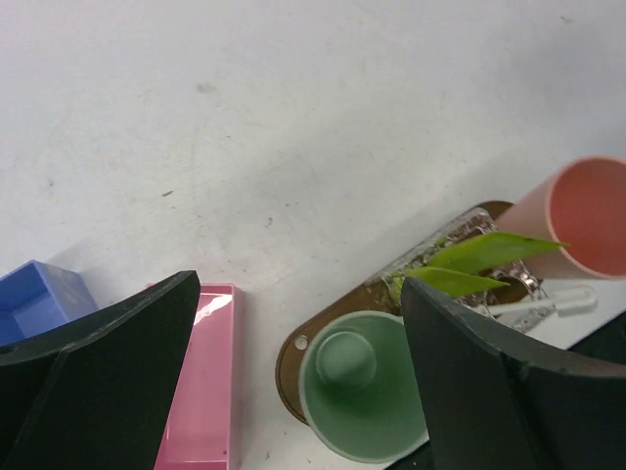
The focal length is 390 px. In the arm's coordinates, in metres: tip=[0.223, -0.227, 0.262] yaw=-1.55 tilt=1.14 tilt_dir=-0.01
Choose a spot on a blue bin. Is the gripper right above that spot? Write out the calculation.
Blue bin: at (29, 301)
Spot straight below the gripper: (292, 317)
Gap right in the image: about -0.256 m
Gap up in the image: about 0.011 m
Image right, in the arm's axes = (cos(yaw), sin(yaw)) = (cos(-1.55), sin(-1.55)) = (0.021, -1.000)
Image up, in the arm's axes = (-sin(yaw), cos(yaw)) = (1.000, 0.021)
Move = gap right * image right + gap up * image up = -0.256 * (0.021, -1.000) + 0.011 * (1.000, 0.021) = (0.006, 0.256) m
New position = tip + move = (0.223, -0.227) + (0.006, 0.256) = (0.229, 0.029) m
Distance to move = sqrt(0.006^2 + 0.256^2) = 0.256 m
Lined up (within 0.02 m)? 0.256 >= 0.02, so no
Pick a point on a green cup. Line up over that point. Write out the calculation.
Green cup: at (359, 396)
Spot straight below the gripper: (292, 317)
Gap right in the image: about 0.059 m
Gap up in the image: about -0.069 m
Image right, in the arm's axes = (cos(yaw), sin(yaw)) = (cos(-1.55), sin(-1.55)) = (0.021, -1.000)
Image up, in the arm's axes = (-sin(yaw), cos(yaw)) = (1.000, 0.021)
Move = gap right * image right + gap up * image up = 0.059 * (0.021, -1.000) + (-0.069) * (1.000, 0.021) = (-0.068, -0.060) m
New position = tip + move = (0.223, -0.227) + (-0.068, -0.060) = (0.155, -0.287) m
Distance to move = sqrt((-0.068)^2 + (-0.060)^2) = 0.091 m
Lined up before moving (within 0.02 m)? 0.091 >= 0.02, so no
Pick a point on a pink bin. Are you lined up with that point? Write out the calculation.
Pink bin: at (202, 428)
Spot straight below the gripper: (292, 317)
Gap right in the image: about -0.083 m
Gap up in the image: about -0.104 m
Image right, in the arm's axes = (cos(yaw), sin(yaw)) = (cos(-1.55), sin(-1.55)) = (0.021, -1.000)
Image up, in the arm's axes = (-sin(yaw), cos(yaw)) = (1.000, 0.021)
Move = gap right * image right + gap up * image up = -0.083 * (0.021, -1.000) + (-0.104) * (1.000, 0.021) = (-0.106, 0.081) m
New position = tip + move = (0.223, -0.227) + (-0.106, 0.081) = (0.117, -0.146) m
Distance to move = sqrt((-0.106)^2 + 0.081^2) = 0.133 m
Lined up (within 0.02 m)? 0.133 >= 0.02, so no
